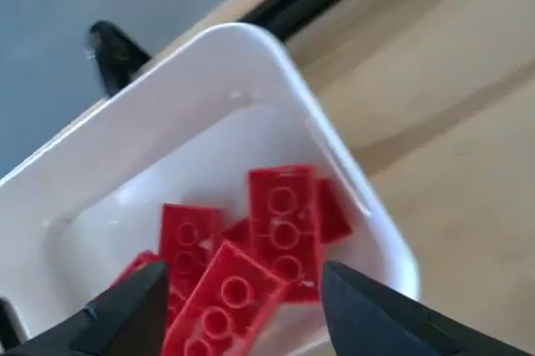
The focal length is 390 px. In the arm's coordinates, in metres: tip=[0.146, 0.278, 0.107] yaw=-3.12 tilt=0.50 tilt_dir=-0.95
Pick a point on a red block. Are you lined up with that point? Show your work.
Red block: pixel (233, 303)
Going straight down, the gripper lands at: (284, 263)
Error right in the image ~ -0.019 m
Error up in the image ~ -0.017 m
Image right, in the arm's axes = (cos(yaw), sin(yaw)) = (cos(-3.12), sin(-3.12)) = (-1.000, -0.022)
Image up, in the arm's axes = (-sin(yaw), cos(yaw)) = (0.022, -1.000)
Move = error right * image right + error up * image up = -0.019 * (-1.000, -0.022) + (-0.017) * (0.022, -1.000) = (0.019, 0.017) m
Target = tip + move = (0.146, 0.278) + (0.019, 0.017) = (0.165, 0.295) m
Distance to move = sqrt(0.019**2 + 0.017**2) = 0.025 m
Lined up (within 0.02 m)? 0.025 >= 0.02, so no
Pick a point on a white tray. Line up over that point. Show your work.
White tray: pixel (217, 116)
Going straight down, the gripper lands at: (284, 263)
Error right in the image ~ -0.043 m
Error up in the image ~ 0.083 m
Image right, in the arm's axes = (cos(yaw), sin(yaw)) = (cos(-3.12), sin(-3.12)) = (-1.000, -0.022)
Image up, in the arm's axes = (-sin(yaw), cos(yaw)) = (0.022, -1.000)
Move = error right * image right + error up * image up = -0.043 * (-1.000, -0.022) + 0.083 * (0.022, -1.000) = (0.045, -0.082) m
Target = tip + move = (0.146, 0.278) + (0.045, -0.082) = (0.191, 0.196) m
Distance to move = sqrt(0.045**2 + (-0.082)**2) = 0.094 m
Lined up already (within 0.02 m)? 0.094 >= 0.02, so no
